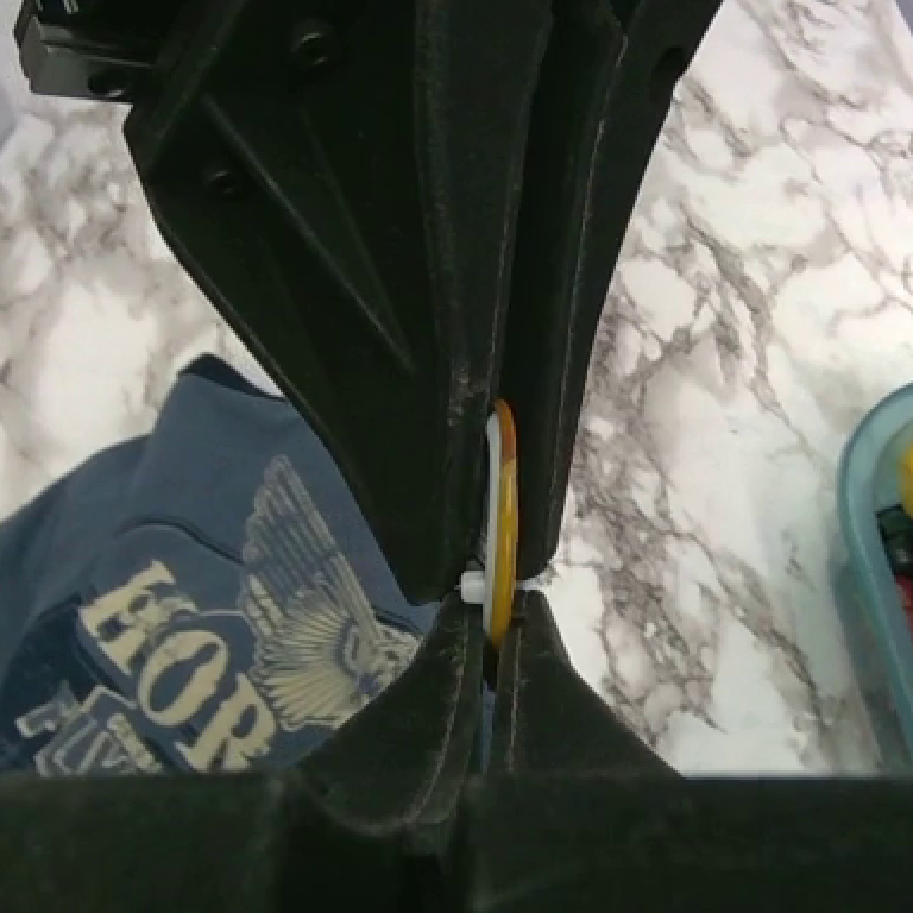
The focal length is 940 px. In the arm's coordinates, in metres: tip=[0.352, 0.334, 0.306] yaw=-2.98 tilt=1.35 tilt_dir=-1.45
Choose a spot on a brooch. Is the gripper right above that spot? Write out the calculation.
Brooch: pixel (500, 495)
Where the gripper would land: (417, 838)
Error right in the picture ≈ -0.002 m
Error up in the picture ≈ 0.010 m
Picture right, in the arm's axes = (cos(yaw), sin(yaw)) = (cos(-2.98), sin(-2.98)) = (-0.987, -0.161)
Picture up, in the arm's axes = (-sin(yaw), cos(yaw)) = (0.161, -0.987)
Move = error right × picture right + error up × picture up = -0.002 × (-0.987, -0.161) + 0.010 × (0.161, -0.987) = (0.004, -0.010) m
Goal = tip + move = (0.352, 0.334) + (0.004, -0.010) = (0.356, 0.324) m
Length of the move = √(0.004² + (-0.010)²) = 0.011 m
Lined up (within 0.02 m)? 0.011 < 0.02, so yes
